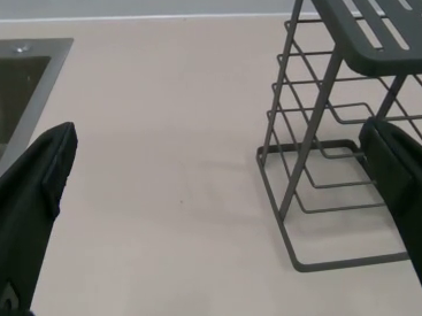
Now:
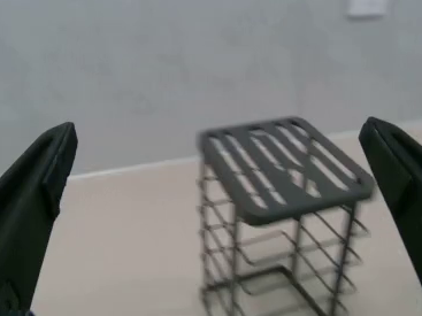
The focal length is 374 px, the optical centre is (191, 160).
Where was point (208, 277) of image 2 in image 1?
[273, 138]
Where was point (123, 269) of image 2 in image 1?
[179, 116]
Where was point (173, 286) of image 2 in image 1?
[230, 141]
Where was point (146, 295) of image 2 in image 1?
[201, 146]
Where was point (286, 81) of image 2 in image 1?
out of view
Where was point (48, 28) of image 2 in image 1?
out of view
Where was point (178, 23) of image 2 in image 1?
out of view
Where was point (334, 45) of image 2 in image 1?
out of view
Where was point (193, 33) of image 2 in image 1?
out of view
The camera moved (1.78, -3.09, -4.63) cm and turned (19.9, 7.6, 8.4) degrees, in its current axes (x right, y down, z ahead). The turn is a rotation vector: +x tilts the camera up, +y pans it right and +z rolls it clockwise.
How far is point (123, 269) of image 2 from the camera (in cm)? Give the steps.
In image 1: (179, 116)
Lens distortion: small
Corrected for the turn = (179, 116) rotated by (-19.9, -7.6, -8.4) degrees = (131, 254)
Parallax in y = 254 − 269 = -15 px
Pixels from centre = 254 − 160 = 94 px
Depth = (focal length × move down − pixels from centre × move ahead) / parallax = (374 × (-3.09) − 94 × (-4.63)) / (-15) = (-1155.66 − (-435.22)) / (-15) = -720.44 / (-15) = 48.0 cm
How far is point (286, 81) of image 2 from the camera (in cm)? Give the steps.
In image 1: out of view, so can't triangulate
Depth ≈ 75.1 cm
